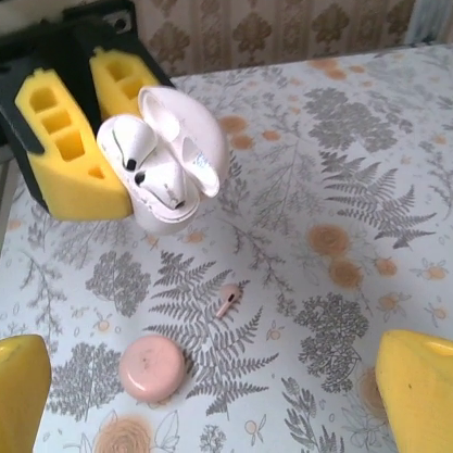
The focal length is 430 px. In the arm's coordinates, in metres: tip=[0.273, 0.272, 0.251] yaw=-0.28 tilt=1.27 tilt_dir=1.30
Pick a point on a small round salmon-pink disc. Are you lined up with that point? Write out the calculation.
Small round salmon-pink disc: at (153, 369)
Going straight down, the gripper lands: below the picture
Error right in the picture ~ -0.045 m
Error up in the picture ~ 0.096 m
Picture right, in the arm's axes = (cos(yaw), sin(yaw)) = (cos(-0.28), sin(-0.28)) = (0.961, -0.276)
Picture up, in the arm's axes = (-sin(yaw), cos(yaw)) = (0.276, 0.961)
Move = error right * picture right + error up * picture up = -0.045 * (0.961, -0.276) + 0.096 * (0.276, 0.961) = (-0.017, 0.105) m
Goal = tip + move = (0.273, 0.272) + (-0.017, 0.105) = (0.256, 0.377) m
Length of the move = sqrt((-0.017)**2 + 0.105**2) = 0.106 m
Lined up (within 0.02 m)? 0.106 >= 0.02, so no
